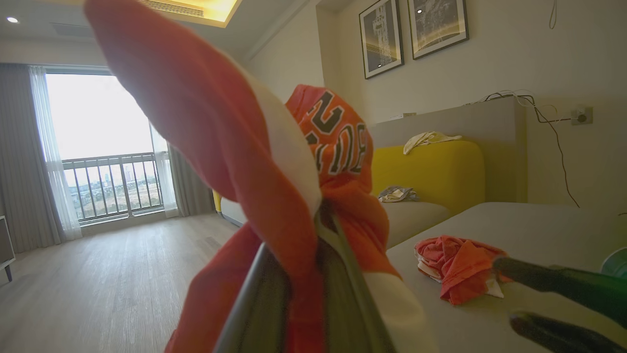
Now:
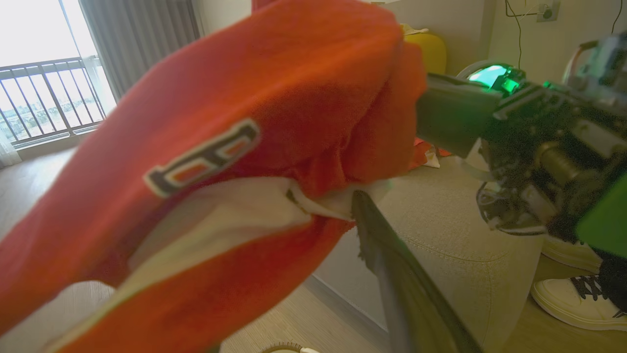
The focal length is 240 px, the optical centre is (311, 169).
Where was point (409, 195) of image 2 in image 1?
[471, 330]
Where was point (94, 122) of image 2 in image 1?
[152, 206]
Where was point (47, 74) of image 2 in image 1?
[124, 165]
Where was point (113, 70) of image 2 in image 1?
[178, 163]
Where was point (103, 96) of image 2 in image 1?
[165, 184]
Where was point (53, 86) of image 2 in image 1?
[126, 174]
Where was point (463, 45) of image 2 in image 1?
[499, 149]
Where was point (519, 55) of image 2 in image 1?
[561, 156]
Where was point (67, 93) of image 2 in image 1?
[136, 180]
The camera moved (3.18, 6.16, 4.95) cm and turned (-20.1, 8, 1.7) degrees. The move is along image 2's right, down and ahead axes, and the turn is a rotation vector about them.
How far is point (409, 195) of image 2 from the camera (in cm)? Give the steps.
In image 1: (471, 330)
Lens distortion: too large to triangulate
Estimated depth ≈ 44.5 cm
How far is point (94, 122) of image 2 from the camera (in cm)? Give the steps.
In image 1: (152, 206)
Lens distortion: too large to triangulate
Estimated depth ≈ 249.4 cm
